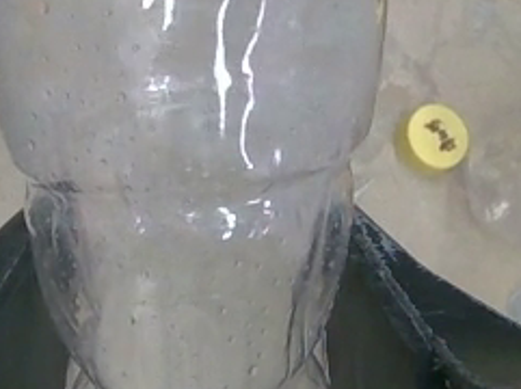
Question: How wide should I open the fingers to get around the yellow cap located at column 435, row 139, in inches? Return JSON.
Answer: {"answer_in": 1.1}

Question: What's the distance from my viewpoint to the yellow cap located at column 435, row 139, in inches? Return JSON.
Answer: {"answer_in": 14.5}

